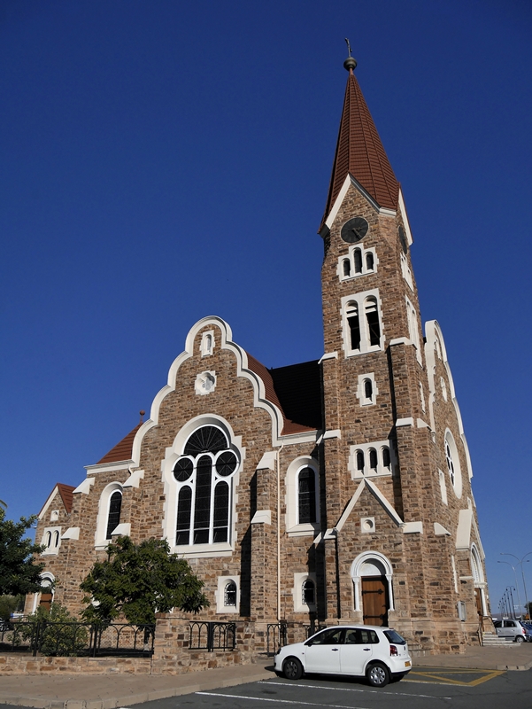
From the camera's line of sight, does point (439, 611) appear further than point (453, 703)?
Yes

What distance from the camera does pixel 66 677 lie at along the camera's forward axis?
15.0m

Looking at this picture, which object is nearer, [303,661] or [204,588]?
[303,661]

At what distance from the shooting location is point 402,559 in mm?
21609

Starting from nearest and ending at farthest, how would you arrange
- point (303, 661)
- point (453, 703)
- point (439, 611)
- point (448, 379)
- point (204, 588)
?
point (453, 703)
point (303, 661)
point (439, 611)
point (204, 588)
point (448, 379)

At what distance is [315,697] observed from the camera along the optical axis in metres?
12.1

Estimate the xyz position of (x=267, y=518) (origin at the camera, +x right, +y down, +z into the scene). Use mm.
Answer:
(70, 6514, 24703)

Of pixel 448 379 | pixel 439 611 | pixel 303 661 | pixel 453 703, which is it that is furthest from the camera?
pixel 448 379

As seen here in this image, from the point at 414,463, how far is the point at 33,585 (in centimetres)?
1486

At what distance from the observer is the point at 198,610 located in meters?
22.1

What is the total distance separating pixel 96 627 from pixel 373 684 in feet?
25.6

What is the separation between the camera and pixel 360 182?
30562 mm

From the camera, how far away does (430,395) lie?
27297 millimetres

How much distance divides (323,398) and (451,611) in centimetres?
942

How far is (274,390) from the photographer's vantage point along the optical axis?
3080 centimetres

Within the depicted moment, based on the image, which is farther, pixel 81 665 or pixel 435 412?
pixel 435 412

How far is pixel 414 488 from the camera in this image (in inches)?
890

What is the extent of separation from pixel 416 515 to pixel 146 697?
12.9m

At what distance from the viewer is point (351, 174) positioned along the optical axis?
31.0 m

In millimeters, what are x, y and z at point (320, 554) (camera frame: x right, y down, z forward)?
(2114, 7688, 23984)

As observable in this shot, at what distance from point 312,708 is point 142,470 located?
20242mm

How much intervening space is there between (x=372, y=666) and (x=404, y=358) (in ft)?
43.4

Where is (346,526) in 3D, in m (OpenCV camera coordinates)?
(2.97, 6.35, 22.97)
